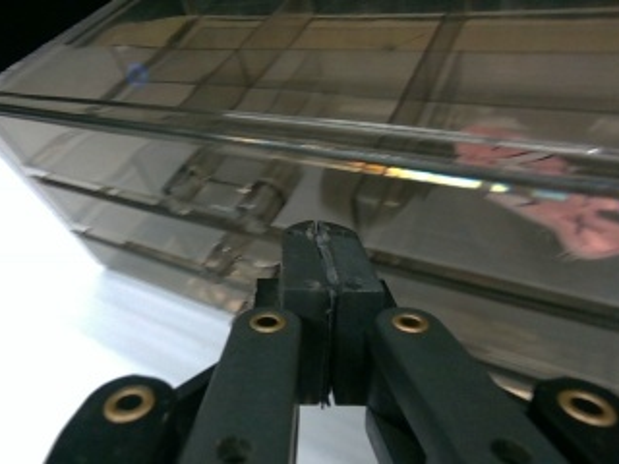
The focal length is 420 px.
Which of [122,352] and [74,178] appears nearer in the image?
[74,178]

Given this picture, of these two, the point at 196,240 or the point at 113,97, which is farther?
the point at 113,97

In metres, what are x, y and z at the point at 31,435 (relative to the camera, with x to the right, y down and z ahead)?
(-0.115, 0.085, 0.166)

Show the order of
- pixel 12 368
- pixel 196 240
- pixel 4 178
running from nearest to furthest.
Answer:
1. pixel 196 240
2. pixel 12 368
3. pixel 4 178

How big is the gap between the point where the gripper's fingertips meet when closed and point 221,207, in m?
0.03

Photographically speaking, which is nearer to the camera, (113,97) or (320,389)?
(320,389)

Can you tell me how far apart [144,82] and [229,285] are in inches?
4.65

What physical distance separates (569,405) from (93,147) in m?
0.14

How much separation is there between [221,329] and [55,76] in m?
0.13

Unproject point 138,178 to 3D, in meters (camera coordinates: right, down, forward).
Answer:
(-0.056, -0.018, 0.135)

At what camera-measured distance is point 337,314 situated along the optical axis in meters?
0.08

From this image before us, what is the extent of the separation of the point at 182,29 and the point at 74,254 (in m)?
0.14

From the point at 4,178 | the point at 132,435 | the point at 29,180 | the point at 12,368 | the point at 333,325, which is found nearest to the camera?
the point at 132,435

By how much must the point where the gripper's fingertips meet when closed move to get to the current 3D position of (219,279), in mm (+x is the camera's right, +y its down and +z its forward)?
(-36, 12, 51)

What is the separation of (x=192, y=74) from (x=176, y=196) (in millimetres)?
126

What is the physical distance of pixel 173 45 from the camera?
21.9 centimetres

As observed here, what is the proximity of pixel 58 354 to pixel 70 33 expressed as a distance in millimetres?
145

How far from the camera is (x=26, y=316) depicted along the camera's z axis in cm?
20.8

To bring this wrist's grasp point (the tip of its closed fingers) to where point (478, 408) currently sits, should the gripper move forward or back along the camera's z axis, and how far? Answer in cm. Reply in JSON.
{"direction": "back", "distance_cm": 5.8}

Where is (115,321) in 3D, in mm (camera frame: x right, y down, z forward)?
(-94, 43, 196)

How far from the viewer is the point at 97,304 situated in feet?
0.67

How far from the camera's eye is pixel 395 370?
0.07 metres

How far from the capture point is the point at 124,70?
0.644 feet

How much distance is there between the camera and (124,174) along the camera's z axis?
13.6 cm

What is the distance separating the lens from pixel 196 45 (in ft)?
0.75

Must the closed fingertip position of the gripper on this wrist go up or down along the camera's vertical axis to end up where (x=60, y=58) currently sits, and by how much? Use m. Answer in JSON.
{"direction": "up", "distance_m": 0.079}

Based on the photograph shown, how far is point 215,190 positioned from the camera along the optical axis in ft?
0.40
